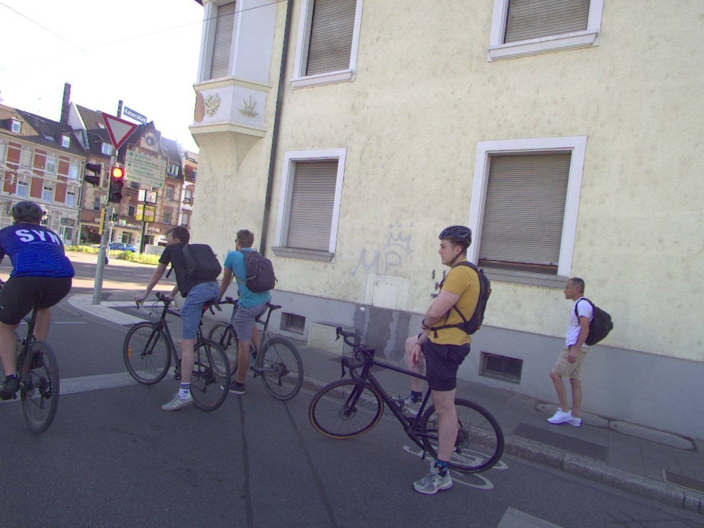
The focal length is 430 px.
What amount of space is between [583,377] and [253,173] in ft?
23.9

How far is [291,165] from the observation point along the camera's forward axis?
29.3 ft

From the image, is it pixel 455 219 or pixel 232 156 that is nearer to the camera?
pixel 455 219

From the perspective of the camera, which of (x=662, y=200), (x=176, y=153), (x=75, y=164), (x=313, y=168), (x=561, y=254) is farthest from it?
(x=176, y=153)

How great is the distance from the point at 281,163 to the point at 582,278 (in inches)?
236

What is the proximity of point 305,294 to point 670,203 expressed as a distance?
19.5 feet

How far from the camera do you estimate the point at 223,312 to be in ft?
16.0

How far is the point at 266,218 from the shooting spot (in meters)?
8.99

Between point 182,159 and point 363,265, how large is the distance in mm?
67491

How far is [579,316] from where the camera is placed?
505cm

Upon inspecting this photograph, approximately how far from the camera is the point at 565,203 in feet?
20.6

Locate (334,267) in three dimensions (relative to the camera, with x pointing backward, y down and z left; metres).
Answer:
(-8.14, 0.07, 0.32)

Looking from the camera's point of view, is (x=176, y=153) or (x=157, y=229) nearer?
(x=157, y=229)

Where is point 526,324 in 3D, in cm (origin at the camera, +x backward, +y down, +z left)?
(-627, 85, -255)

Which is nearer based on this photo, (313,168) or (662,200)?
(662,200)

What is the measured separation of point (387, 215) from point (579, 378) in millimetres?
3903

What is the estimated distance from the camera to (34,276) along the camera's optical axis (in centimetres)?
335

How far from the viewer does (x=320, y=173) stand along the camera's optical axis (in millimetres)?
8674

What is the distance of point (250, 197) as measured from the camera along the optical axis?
9.45m

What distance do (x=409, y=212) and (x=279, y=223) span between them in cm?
290

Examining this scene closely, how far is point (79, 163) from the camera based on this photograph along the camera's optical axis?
54.9 metres

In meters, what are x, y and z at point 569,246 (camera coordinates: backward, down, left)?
(-6.04, -0.24, -3.05)

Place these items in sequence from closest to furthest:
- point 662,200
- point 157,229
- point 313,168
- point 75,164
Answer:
point 662,200 → point 313,168 → point 75,164 → point 157,229
